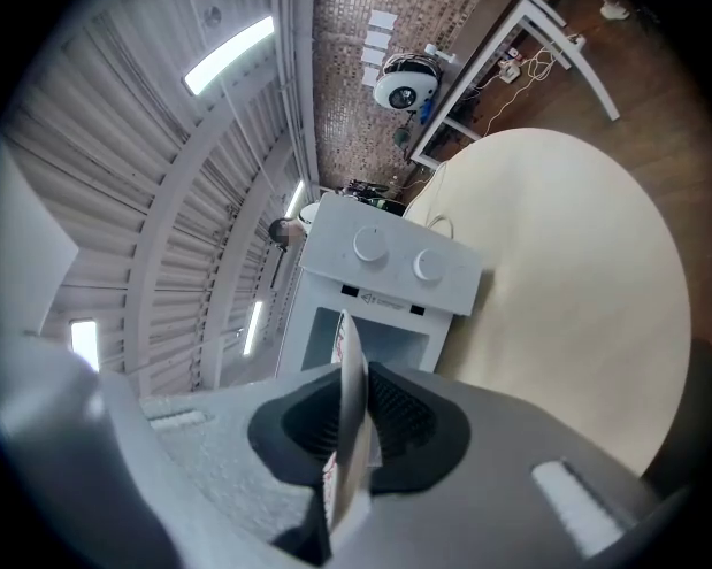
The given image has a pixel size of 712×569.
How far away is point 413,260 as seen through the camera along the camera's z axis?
0.197 meters

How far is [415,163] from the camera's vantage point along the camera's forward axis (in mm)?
2864

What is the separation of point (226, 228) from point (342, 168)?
9.271 ft

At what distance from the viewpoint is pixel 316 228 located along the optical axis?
181 millimetres

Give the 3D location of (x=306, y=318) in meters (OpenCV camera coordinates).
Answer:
(-0.061, 0.043, 0.209)

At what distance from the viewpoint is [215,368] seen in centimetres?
234.6

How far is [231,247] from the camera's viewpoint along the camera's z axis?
7.960 ft

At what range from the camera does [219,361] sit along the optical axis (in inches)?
94.92

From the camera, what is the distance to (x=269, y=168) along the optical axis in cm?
253.0

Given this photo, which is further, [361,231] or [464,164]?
[464,164]

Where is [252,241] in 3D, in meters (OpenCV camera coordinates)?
(-2.121, -0.861, 3.230)

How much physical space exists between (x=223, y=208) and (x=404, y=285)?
2.930 m

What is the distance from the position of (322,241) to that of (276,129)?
3.762 metres

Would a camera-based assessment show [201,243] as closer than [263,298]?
Yes

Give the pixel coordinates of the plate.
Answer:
[349,376]

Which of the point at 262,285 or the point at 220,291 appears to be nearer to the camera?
the point at 220,291

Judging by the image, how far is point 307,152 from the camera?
128.66 inches

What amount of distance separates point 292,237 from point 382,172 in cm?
318.1
